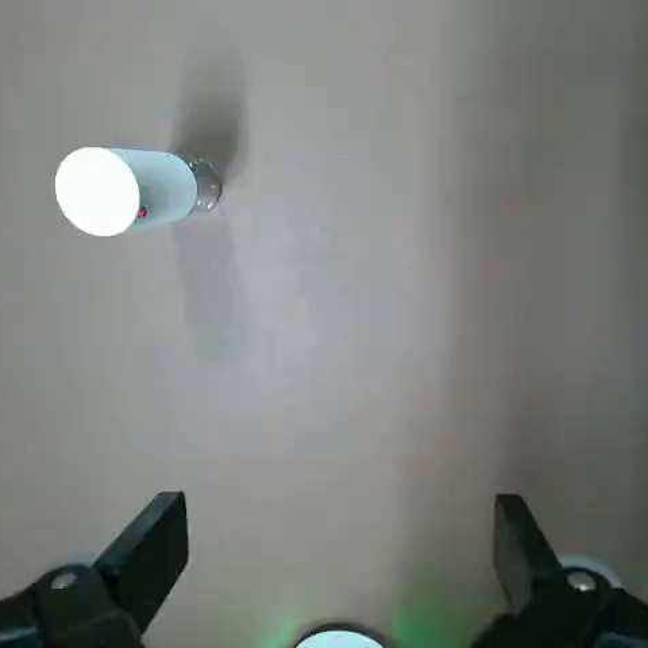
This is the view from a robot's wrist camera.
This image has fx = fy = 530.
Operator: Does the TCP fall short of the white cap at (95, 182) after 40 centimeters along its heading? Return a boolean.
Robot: false
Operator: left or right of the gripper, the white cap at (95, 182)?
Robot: Left.
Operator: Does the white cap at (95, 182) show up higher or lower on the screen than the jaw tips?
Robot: Higher.
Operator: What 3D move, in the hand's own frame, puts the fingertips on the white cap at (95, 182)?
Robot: 18.5 centimeters to the left, 12.6 centimeters up, 21.4 centimeters forward.
